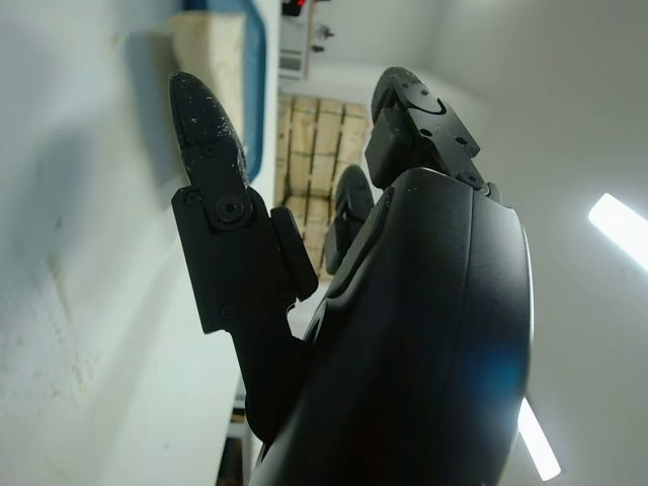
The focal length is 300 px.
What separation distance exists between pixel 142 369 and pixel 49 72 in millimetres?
150

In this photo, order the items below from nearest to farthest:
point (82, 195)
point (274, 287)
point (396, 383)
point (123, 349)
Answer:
point (396, 383), point (274, 287), point (82, 195), point (123, 349)

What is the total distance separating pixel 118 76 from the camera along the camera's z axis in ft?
0.388

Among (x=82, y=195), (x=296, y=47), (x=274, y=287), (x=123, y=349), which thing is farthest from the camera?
(x=296, y=47)

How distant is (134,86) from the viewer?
0.129 meters

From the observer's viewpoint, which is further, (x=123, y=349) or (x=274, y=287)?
(x=123, y=349)

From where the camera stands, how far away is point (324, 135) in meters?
4.012

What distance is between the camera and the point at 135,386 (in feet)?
0.541

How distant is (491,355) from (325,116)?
164.79 inches

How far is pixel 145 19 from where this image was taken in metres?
0.130

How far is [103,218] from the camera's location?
121mm

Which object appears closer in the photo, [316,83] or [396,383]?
[396,383]

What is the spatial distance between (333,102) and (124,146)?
14.018ft

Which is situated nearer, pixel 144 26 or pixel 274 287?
pixel 274 287

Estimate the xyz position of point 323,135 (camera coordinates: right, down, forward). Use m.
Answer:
(0.137, -1.352, 4.010)

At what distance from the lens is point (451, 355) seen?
0.054 m

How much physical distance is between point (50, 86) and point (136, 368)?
0.139 metres

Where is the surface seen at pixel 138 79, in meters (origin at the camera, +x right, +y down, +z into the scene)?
(-0.076, -0.069, 0.131)

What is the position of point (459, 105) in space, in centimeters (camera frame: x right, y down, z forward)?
(199.9, -180.4, 415.0)

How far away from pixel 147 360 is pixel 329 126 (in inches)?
161.70

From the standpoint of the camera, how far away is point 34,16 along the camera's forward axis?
0.078 m

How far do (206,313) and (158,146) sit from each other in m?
0.120

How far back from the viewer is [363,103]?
4222mm
